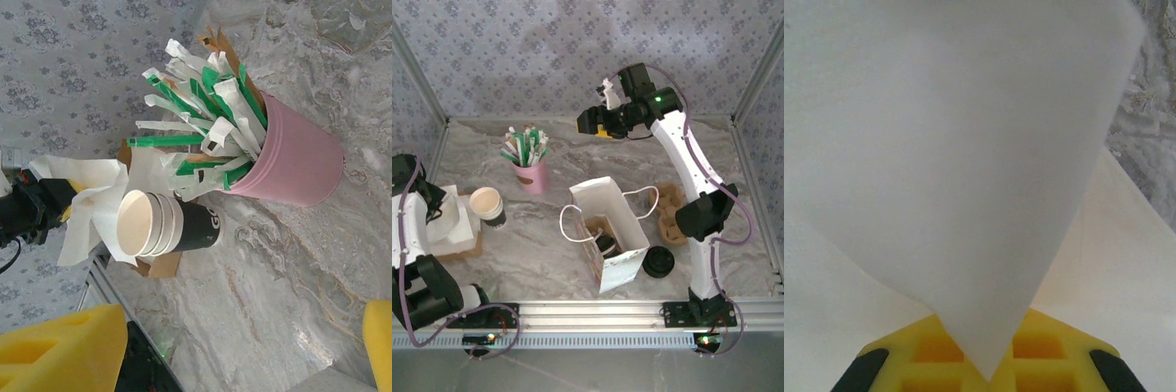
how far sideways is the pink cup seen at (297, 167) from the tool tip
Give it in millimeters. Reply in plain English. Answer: Roughly 55 mm to the right for the pink cup seen at (297, 167).
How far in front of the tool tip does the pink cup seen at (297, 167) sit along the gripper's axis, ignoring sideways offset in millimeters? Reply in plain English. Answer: 229 mm or so.
